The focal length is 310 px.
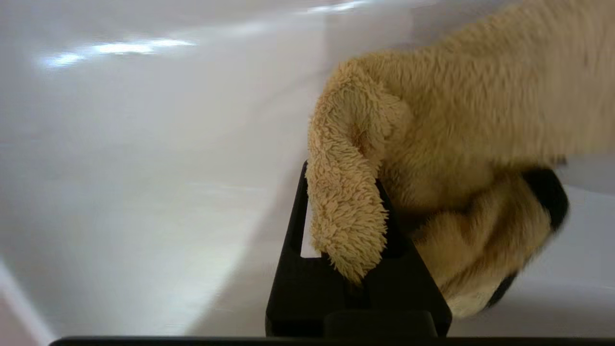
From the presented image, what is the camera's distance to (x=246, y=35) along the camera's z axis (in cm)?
15.6

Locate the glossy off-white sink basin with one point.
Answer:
(144, 144)

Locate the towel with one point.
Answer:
(456, 120)

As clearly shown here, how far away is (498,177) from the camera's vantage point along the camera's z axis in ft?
0.435

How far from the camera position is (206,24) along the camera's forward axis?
15.6 cm
